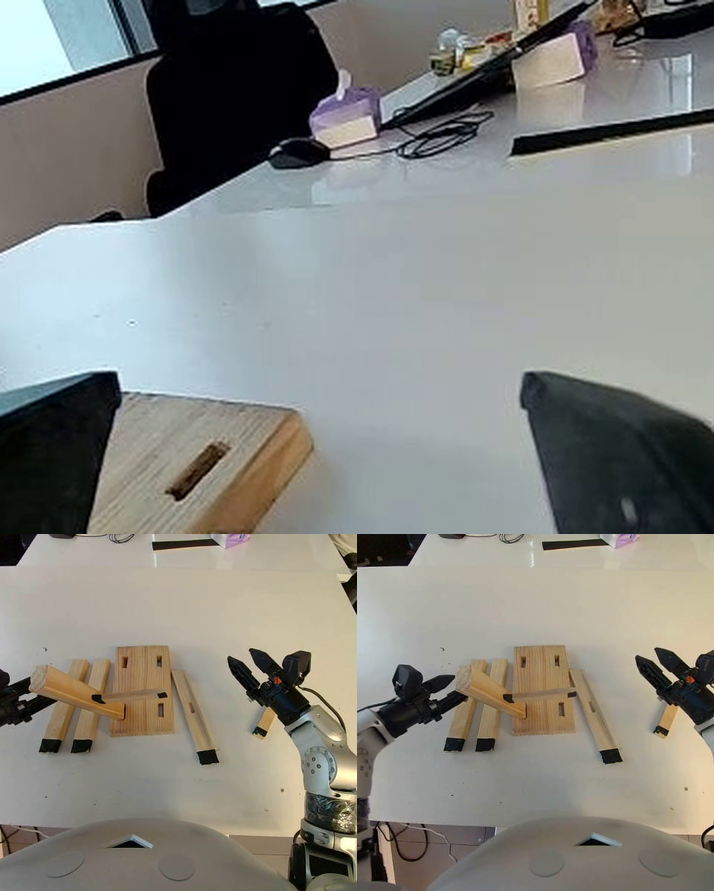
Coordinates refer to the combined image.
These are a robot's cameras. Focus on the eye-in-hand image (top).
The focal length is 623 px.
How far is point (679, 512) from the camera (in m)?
0.062
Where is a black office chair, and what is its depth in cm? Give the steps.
Pixel: (232, 71)
Opposite edges: (151, 109), (317, 26)
Apparent span = √((317 − 151)² + (109 − 26)²) = 186 px
Physical span ≈ 48.4 cm
Distance from the camera = focal length × physical span ÷ apparent span = 623 × 48.4 ÷ 186 = 162.1 cm
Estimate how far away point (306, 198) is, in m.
0.740
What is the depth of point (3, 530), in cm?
7.2
